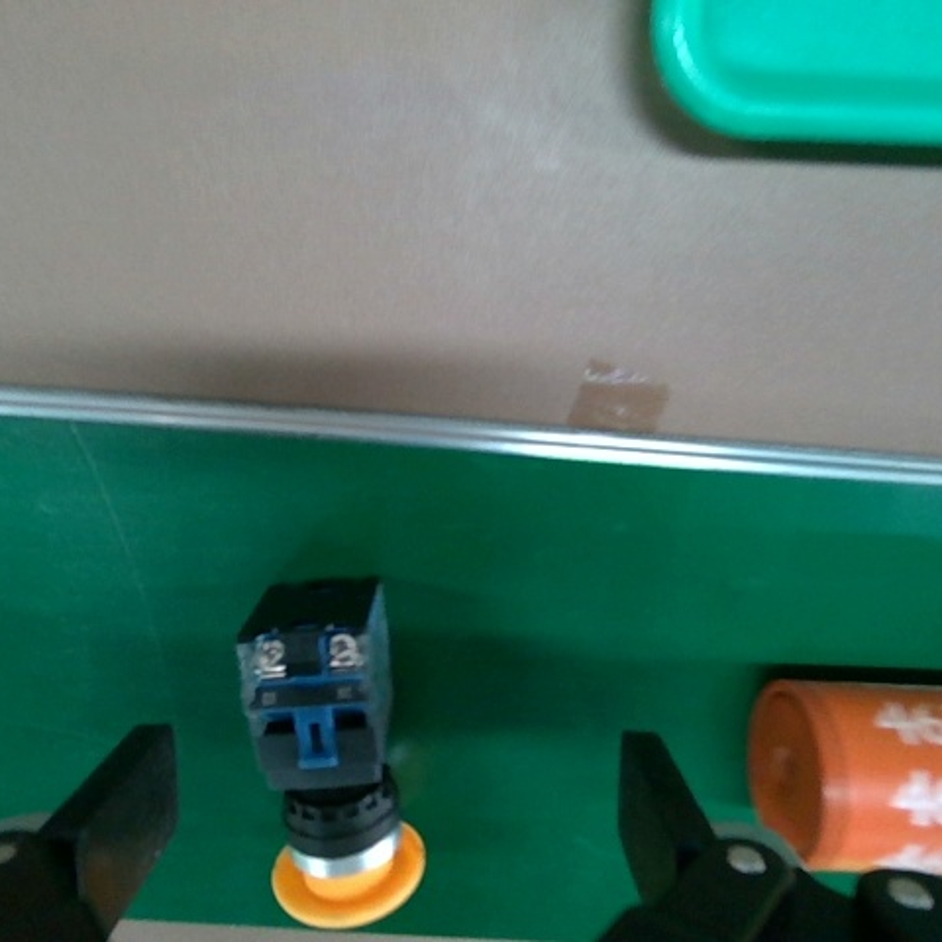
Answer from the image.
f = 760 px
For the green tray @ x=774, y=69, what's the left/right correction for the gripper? Right 4.2in
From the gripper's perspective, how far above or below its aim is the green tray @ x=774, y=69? Up 6.8in
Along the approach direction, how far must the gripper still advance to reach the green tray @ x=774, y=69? 3.1in
